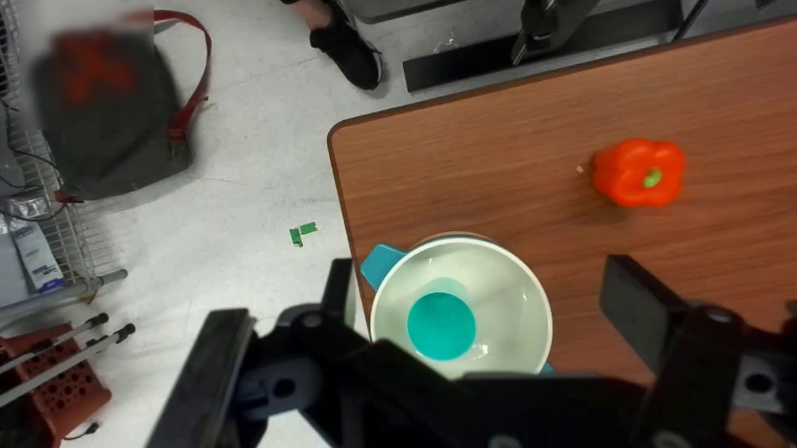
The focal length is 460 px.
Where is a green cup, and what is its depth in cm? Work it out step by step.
Position in the image: (441, 327)
Edges: (406, 326), (476, 326)
Span in the image = 476 - 406 = 70 px
Physical span ≈ 5.5 cm
Distance = focal length · physical span / span in the image = 460 · 5.5 / 70 = 36.1 cm
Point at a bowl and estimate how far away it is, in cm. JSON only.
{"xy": [510, 310], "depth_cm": 36.9}
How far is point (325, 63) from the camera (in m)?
1.112
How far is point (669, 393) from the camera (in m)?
0.082
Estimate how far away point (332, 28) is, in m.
0.905
